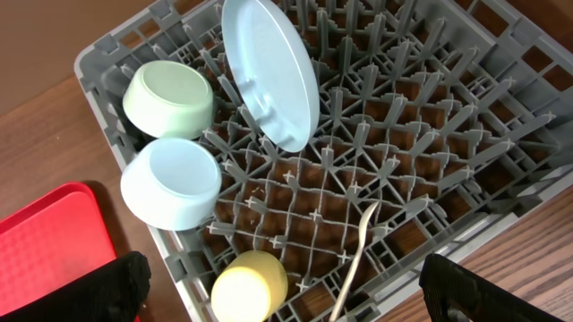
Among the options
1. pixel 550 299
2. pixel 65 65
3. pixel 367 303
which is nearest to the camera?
pixel 367 303

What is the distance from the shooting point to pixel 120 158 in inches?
14.01

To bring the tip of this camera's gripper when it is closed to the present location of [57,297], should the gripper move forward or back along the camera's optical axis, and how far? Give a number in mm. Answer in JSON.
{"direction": "back", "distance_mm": 33}

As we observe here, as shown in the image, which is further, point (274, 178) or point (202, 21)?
point (202, 21)

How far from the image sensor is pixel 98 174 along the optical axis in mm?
470

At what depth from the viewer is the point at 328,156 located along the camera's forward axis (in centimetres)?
33.7

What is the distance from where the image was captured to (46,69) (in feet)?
1.638

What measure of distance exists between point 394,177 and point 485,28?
221mm

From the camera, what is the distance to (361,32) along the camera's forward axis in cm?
44.3

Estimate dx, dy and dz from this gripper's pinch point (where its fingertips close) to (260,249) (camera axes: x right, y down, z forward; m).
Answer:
(-0.032, 0.087, 0.303)

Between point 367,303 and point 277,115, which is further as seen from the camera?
point 277,115

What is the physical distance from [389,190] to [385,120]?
0.094 m

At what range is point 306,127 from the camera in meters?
0.293

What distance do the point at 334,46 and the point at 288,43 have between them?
224 mm

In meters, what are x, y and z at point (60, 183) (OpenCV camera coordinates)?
(-0.369, 0.039, 0.476)

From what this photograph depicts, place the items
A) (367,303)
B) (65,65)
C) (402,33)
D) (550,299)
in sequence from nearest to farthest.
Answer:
(367,303) → (550,299) → (402,33) → (65,65)

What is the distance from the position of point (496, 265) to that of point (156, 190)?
16.49 inches

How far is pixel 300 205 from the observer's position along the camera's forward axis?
1.327 feet

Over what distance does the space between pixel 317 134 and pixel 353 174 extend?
0.264ft

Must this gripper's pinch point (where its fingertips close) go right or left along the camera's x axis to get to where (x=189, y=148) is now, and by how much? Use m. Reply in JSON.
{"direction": "left", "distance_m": 0.116}

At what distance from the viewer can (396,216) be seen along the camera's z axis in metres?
0.373

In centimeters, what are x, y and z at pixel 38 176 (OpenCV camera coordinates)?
(-41.3, 2.7, 48.6)

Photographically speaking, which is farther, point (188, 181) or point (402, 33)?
point (402, 33)

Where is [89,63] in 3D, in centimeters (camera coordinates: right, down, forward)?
(-28.3, -14.2, 42.0)

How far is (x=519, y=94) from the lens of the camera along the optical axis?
385mm

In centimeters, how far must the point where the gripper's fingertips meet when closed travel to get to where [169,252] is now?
26.4

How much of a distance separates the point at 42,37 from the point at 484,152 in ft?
2.147
